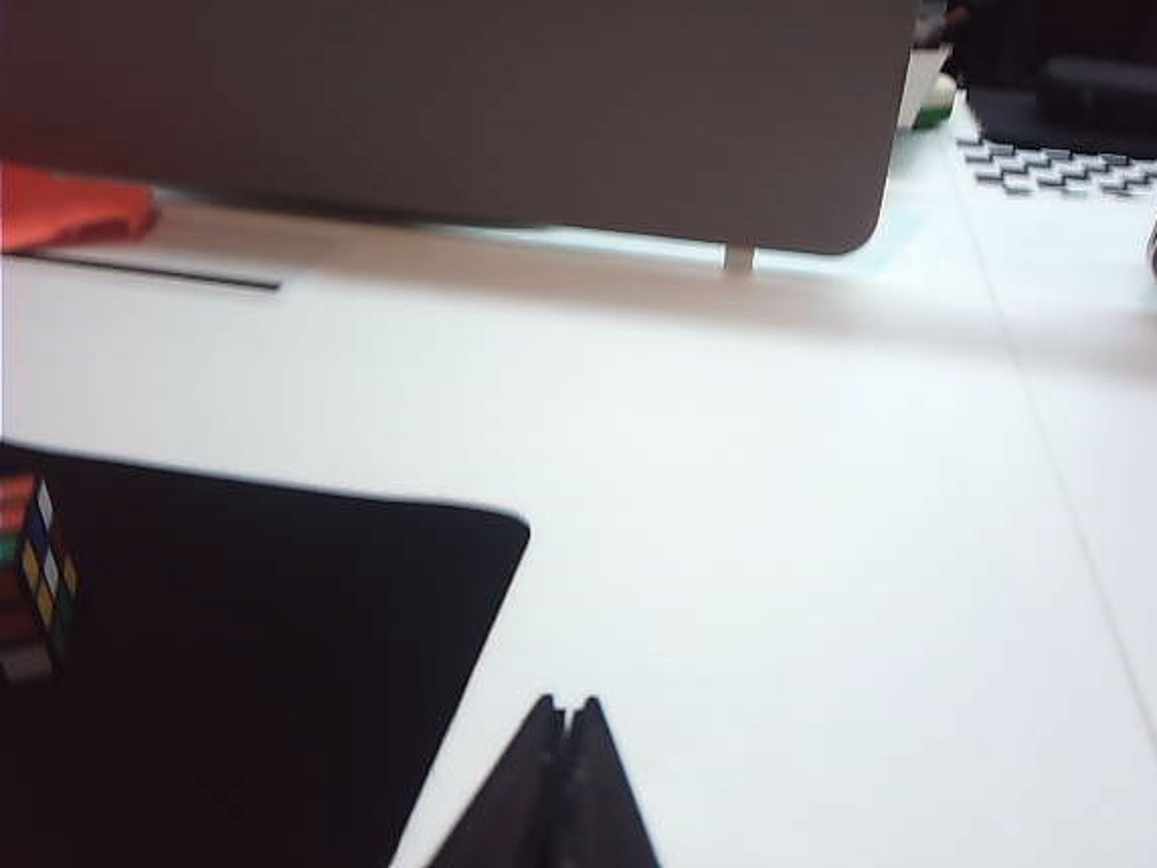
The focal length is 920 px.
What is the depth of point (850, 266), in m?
0.764
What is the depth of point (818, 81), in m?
0.643
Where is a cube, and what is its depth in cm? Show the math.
Position in the image: (37, 569)
Opposite edges: (39, 478), (39, 678)
Apparent size = 678 - 478 = 200 px
Actual size ≈ 7.7 cm
Distance from the camera = focal length × actual size / apparent size = 920 × 7.7 / 200 = 35.4 cm
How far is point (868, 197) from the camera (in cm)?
68.3
